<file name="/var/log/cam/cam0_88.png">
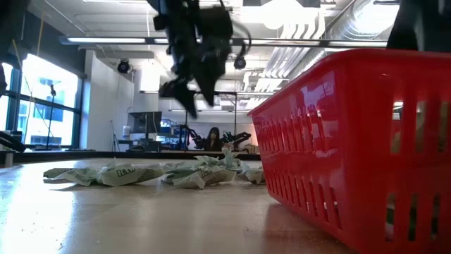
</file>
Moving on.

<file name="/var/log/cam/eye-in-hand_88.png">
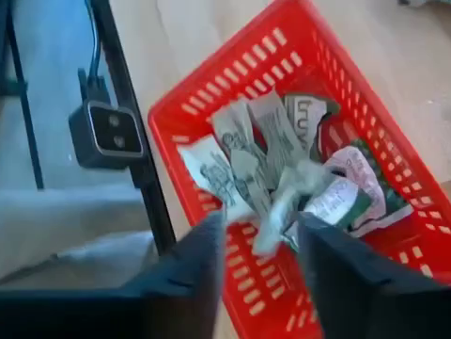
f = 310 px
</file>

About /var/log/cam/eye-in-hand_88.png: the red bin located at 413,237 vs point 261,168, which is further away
point 261,168
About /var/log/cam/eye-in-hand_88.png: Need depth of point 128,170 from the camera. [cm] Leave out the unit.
26.6
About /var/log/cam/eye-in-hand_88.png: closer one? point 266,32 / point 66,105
point 266,32
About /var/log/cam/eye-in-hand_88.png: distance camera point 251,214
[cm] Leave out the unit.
17.7
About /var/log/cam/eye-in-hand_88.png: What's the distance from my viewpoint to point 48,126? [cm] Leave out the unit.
176.7
